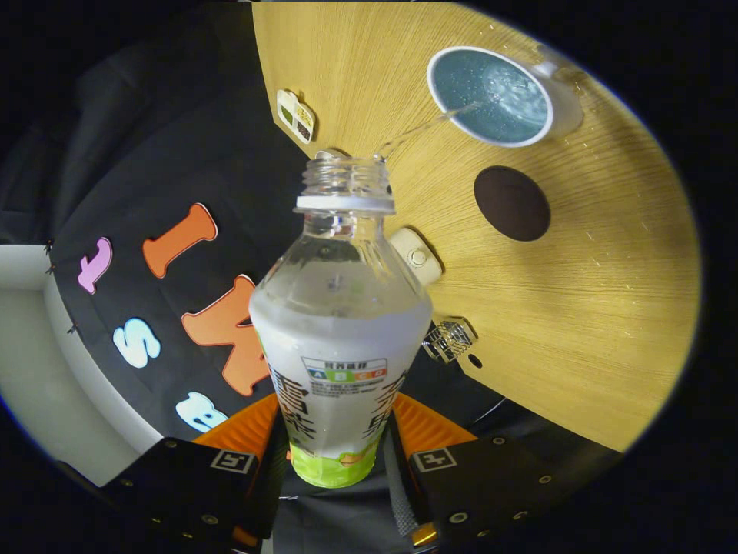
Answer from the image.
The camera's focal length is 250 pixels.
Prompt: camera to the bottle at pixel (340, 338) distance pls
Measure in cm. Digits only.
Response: 6.2

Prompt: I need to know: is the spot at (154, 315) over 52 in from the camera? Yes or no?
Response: no

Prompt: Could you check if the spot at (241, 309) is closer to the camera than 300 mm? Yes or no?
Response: no

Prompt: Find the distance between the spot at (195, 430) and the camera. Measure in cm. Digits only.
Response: 63.3

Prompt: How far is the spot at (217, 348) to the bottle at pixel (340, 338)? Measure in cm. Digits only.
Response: 78.0

